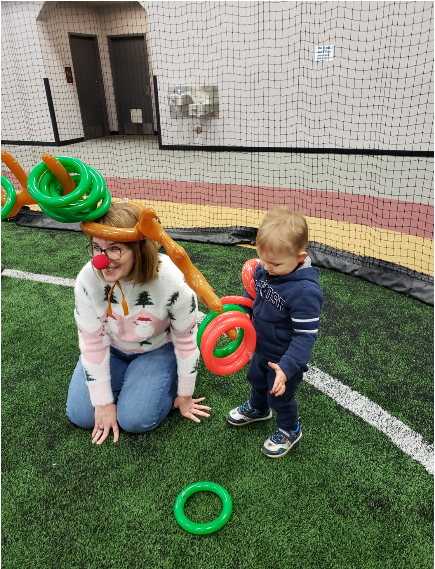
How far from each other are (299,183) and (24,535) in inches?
262

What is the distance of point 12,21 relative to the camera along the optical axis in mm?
9805

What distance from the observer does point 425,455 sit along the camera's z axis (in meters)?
2.08

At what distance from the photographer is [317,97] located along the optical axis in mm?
8031

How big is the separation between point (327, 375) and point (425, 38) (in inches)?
280

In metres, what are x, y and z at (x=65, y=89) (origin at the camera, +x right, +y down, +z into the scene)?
(-4.14, -5.32, 10.91)

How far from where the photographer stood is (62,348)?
2.95 m

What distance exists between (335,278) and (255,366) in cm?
210

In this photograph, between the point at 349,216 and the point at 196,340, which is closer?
the point at 196,340

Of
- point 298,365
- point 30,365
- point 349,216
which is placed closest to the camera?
point 298,365

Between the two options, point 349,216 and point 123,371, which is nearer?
point 123,371

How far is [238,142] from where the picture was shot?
9.20 meters

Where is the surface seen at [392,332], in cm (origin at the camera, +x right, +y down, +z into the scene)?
(133, 37, 304)

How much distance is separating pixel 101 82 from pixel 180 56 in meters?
5.07

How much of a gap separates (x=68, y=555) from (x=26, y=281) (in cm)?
280

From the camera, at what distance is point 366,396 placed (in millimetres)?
2457

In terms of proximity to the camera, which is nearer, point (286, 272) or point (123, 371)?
point (286, 272)

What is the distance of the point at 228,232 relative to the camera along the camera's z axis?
15.9 ft

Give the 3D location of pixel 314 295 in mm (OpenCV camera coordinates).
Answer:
(400, 48, 1656)

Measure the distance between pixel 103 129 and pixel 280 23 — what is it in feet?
23.6

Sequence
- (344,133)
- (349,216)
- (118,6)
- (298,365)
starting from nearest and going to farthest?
(298,365)
(349,216)
(344,133)
(118,6)

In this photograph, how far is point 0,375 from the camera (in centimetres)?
269

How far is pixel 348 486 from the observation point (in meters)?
1.94
